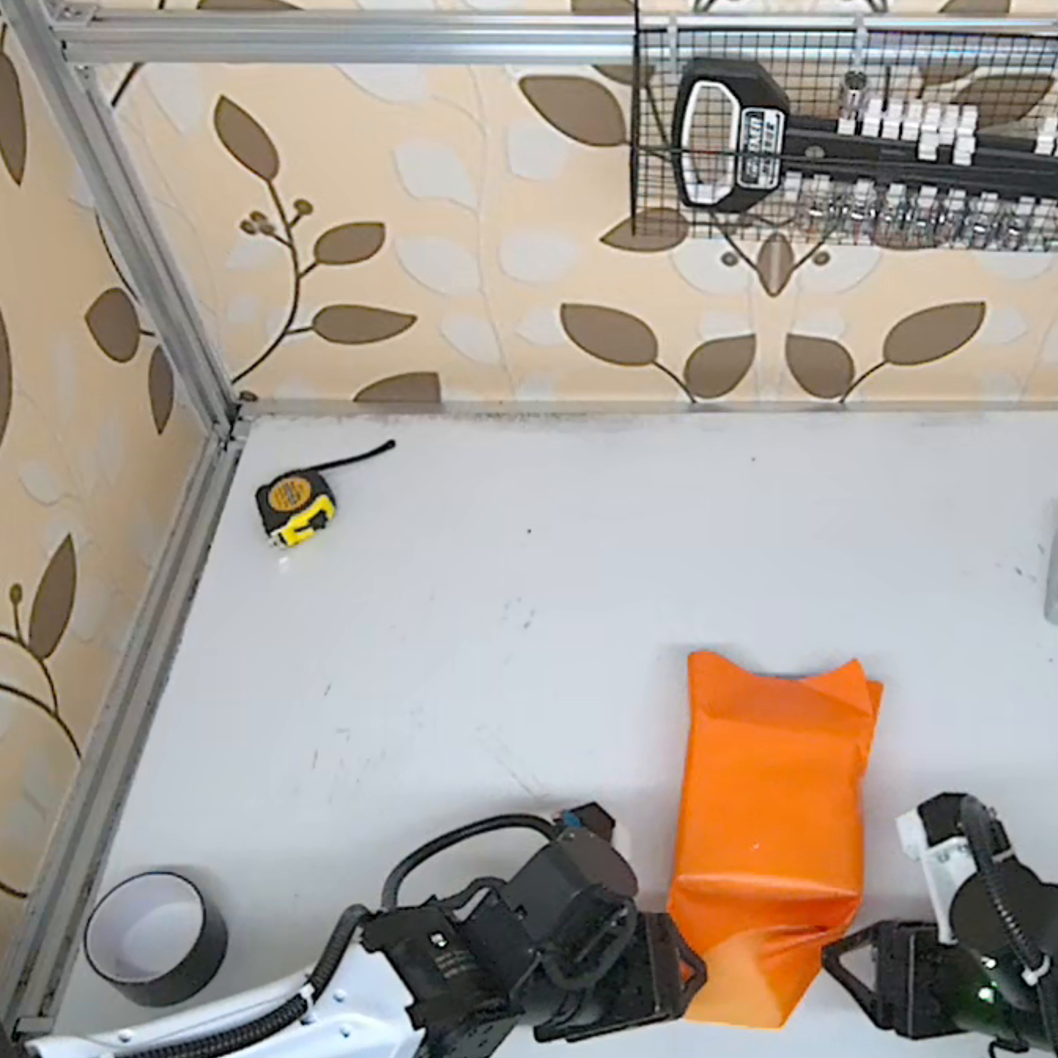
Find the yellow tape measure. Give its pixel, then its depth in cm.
(292, 506), 110.3 cm
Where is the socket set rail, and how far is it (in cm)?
(739, 148), 86.1 cm
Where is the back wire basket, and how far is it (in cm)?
(767, 112), 83.2 cm
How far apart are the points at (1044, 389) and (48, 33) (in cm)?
97.4
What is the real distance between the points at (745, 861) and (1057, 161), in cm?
55.7
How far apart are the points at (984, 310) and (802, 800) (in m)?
0.56
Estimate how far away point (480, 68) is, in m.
0.97
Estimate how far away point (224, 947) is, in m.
0.88
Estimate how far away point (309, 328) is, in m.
1.19
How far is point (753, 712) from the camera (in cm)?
93.0
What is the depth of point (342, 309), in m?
1.16
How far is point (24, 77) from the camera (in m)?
0.94
